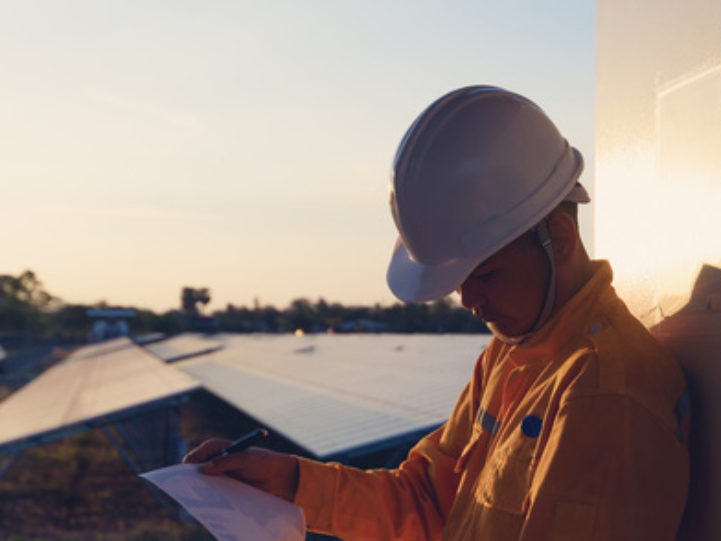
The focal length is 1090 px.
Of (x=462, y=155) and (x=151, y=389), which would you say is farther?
(x=151, y=389)

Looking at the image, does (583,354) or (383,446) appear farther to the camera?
(383,446)

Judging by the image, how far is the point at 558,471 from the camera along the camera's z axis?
1.56 meters

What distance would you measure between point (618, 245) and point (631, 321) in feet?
1.24

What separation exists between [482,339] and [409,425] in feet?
36.2

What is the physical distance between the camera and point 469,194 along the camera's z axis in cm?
185

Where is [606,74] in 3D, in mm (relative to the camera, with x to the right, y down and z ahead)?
(502, -400, 2224)

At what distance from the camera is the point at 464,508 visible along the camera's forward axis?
191 cm

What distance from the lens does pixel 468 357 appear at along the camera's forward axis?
14.4 meters

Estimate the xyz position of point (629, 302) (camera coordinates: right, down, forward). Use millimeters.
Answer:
(529, 63, 2111)

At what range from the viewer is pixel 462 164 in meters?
1.86

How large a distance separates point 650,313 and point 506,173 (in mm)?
407

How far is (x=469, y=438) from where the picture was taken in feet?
7.38

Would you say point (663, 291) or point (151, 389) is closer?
point (663, 291)

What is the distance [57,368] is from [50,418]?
2059 centimetres

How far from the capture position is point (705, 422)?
1.76 metres

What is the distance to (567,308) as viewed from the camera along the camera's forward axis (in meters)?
1.82

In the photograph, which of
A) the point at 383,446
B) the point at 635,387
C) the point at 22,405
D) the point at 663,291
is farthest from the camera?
the point at 22,405

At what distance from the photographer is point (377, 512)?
2284 mm

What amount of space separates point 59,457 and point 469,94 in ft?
64.3

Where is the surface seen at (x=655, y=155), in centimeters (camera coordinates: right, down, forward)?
(54, -21, 198)

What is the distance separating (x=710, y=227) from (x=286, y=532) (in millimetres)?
953

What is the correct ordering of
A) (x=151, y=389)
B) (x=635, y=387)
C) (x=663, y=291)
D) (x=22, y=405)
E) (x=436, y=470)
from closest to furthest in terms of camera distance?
(x=635, y=387), (x=663, y=291), (x=436, y=470), (x=151, y=389), (x=22, y=405)
